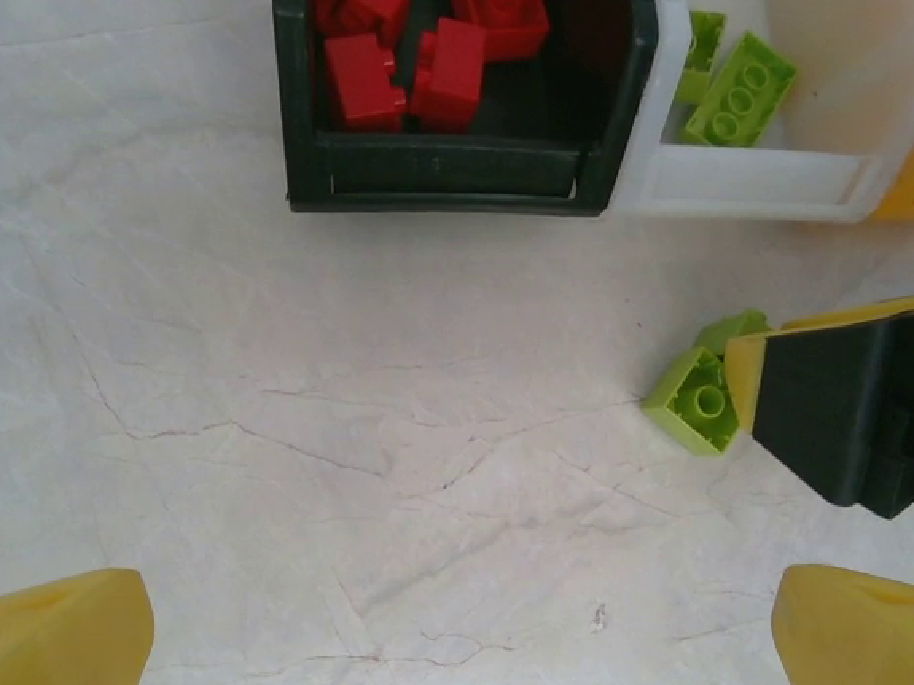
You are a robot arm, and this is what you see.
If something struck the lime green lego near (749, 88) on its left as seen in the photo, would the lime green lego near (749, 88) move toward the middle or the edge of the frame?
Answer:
the edge
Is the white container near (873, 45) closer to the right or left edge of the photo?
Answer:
right
